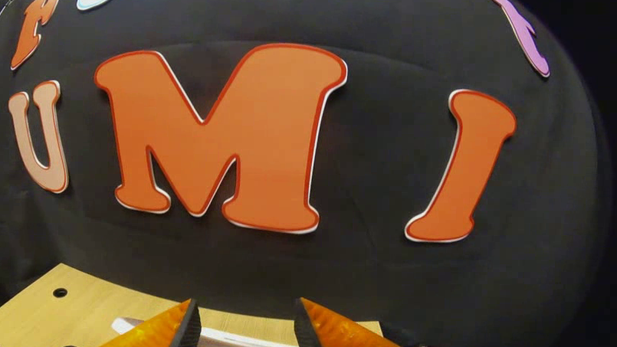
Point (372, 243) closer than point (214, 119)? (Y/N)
N
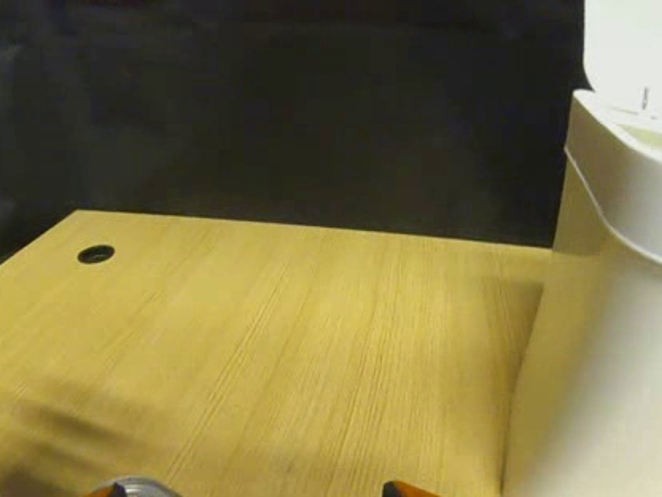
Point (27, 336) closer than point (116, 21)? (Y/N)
Y
